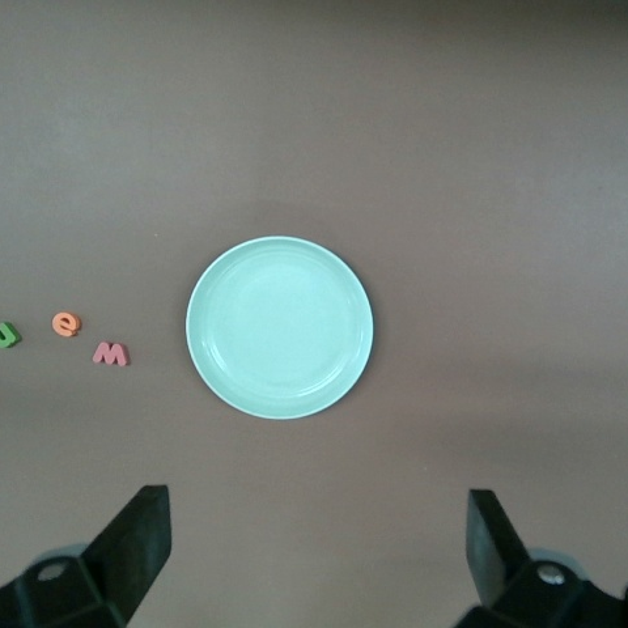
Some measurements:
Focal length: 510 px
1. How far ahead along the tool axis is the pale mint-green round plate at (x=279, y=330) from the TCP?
0.402 meters
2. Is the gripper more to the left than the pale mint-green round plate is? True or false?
false
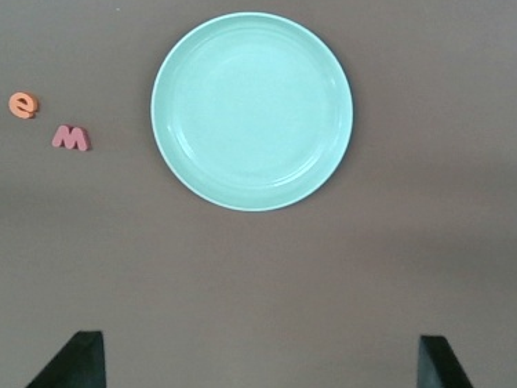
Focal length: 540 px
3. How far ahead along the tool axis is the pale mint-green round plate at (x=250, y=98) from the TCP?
0.392 meters
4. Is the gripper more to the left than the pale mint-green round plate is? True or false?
false
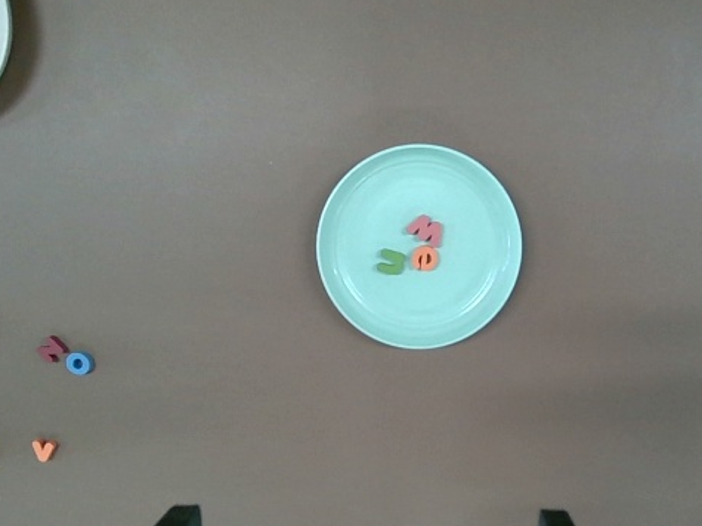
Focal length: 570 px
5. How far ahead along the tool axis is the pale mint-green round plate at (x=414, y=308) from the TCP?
0.428 meters
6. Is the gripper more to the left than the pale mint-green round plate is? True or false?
true
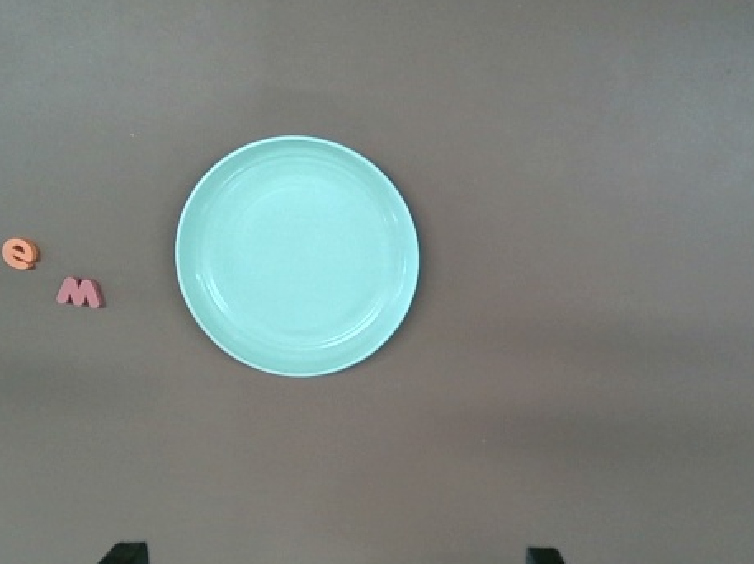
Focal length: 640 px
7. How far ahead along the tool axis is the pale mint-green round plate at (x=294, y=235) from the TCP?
0.388 meters
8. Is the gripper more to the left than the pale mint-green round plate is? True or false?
false
